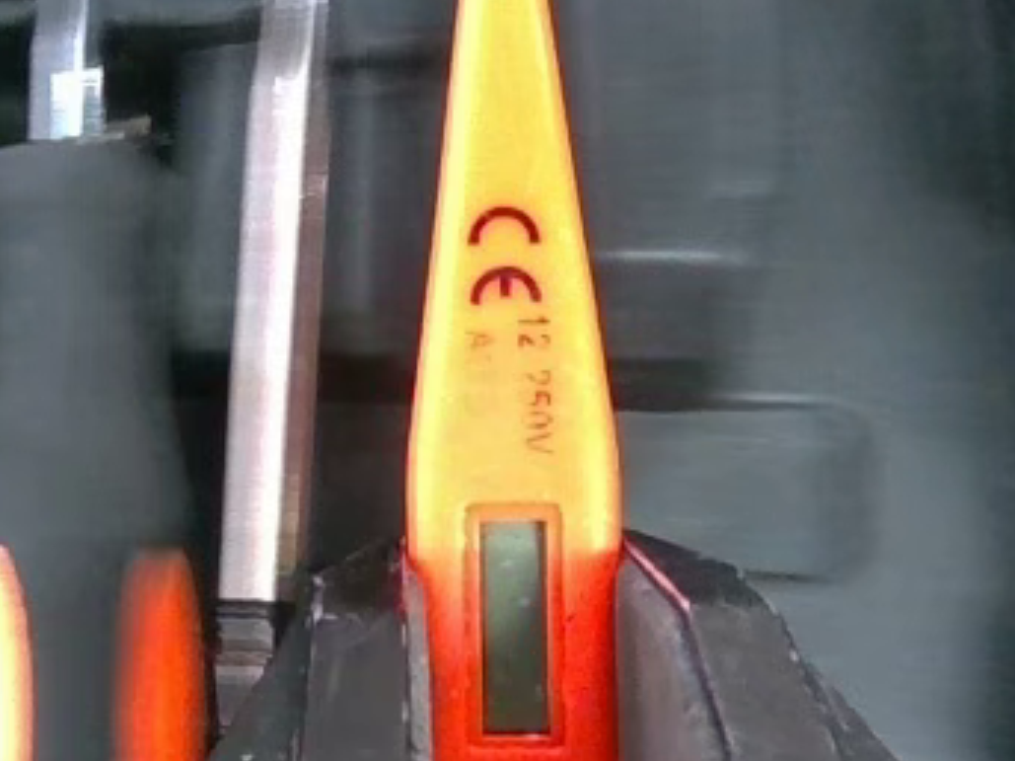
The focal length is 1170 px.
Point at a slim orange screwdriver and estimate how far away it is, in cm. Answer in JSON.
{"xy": [504, 484], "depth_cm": 9.3}
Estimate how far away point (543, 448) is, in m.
0.094
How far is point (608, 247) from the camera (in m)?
0.105
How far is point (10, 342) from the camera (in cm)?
10.4
